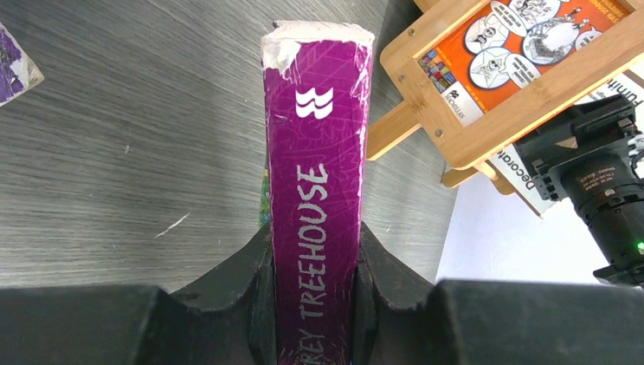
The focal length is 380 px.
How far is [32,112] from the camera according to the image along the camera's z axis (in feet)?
0.515

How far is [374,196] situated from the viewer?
17.97 inches

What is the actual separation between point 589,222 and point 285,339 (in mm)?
361

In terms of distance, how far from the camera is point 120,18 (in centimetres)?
17.8

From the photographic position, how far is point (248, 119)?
26.2 centimetres

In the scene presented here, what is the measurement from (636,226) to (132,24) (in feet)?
1.340

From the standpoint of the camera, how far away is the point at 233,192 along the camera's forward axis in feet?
0.864

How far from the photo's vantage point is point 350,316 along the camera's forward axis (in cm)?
10.1

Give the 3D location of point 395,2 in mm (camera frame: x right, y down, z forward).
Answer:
(79, -196, 403)

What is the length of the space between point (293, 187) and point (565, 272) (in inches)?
31.00

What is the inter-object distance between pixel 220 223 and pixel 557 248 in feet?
2.288

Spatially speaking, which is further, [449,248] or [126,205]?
[449,248]

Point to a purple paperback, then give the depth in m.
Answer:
(315,141), 0.083 m

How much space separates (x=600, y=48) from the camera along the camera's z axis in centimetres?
28.4

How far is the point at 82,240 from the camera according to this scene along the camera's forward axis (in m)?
0.185

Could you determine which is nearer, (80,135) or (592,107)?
(80,135)

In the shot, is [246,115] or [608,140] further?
[608,140]

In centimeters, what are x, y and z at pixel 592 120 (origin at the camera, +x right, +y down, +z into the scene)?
(25.6, -5.8, 35.1)
